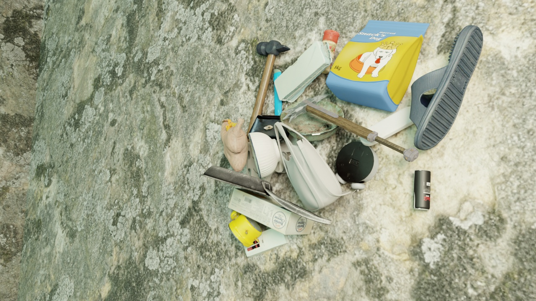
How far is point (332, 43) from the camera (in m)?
0.978
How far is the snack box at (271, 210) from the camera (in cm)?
98.2
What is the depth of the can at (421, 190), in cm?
78.1
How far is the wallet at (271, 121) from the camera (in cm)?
104.4
